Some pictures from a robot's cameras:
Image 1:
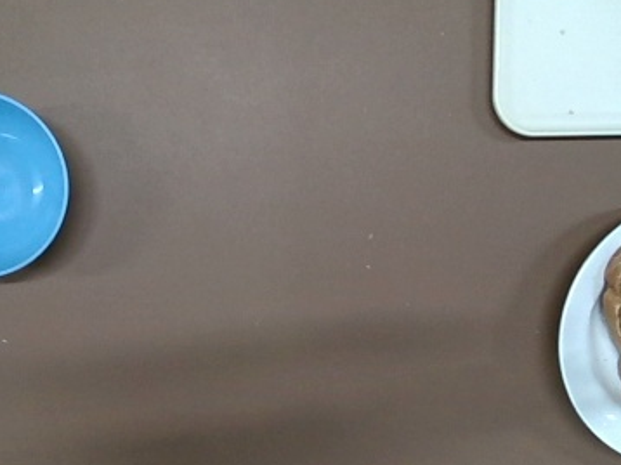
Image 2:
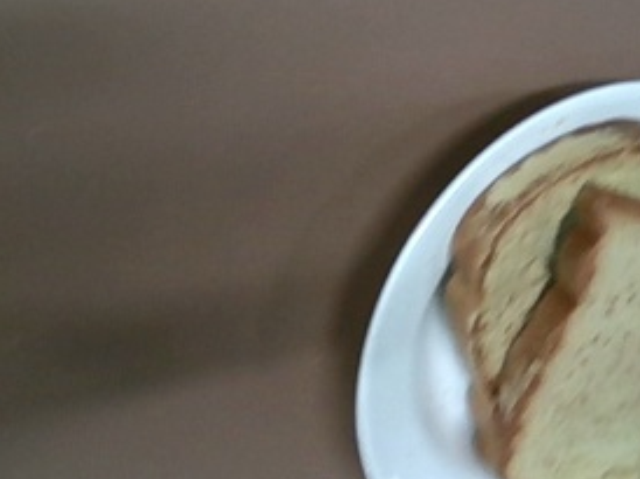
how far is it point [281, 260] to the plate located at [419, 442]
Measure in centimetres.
9.9
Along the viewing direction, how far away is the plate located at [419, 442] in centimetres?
36.5
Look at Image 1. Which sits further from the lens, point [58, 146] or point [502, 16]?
point [502, 16]
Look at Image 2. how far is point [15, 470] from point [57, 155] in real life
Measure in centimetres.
11.1
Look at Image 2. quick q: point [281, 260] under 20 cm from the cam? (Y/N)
N
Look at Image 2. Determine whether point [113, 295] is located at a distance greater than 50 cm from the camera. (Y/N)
N
